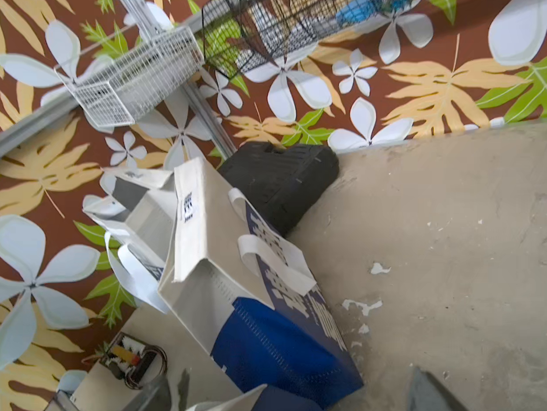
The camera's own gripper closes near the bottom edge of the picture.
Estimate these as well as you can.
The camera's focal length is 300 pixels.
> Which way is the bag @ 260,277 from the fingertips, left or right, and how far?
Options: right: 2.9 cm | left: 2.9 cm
left: 2.9 cm
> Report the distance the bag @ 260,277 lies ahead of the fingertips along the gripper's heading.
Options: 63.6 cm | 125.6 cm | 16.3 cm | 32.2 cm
16.3 cm
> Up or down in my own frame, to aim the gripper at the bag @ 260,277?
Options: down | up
down
